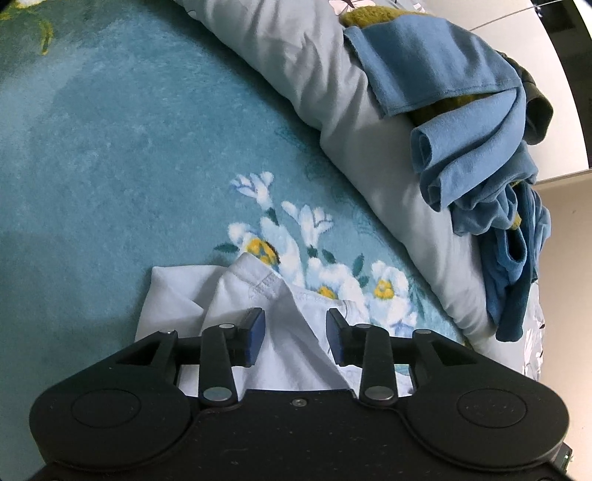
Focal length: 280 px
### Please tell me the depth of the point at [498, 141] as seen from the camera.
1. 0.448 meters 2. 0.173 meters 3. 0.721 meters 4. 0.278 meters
2. 0.173 meters

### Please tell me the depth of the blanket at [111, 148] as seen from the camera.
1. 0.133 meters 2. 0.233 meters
1. 0.133 meters

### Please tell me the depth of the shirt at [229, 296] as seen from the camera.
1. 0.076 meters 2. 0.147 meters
2. 0.147 meters

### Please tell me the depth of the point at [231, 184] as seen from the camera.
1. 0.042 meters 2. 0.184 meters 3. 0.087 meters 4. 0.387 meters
2. 0.184 meters

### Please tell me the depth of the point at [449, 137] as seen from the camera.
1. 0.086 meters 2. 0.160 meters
2. 0.160 meters

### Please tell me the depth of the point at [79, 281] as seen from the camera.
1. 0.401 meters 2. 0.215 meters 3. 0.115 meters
3. 0.115 meters

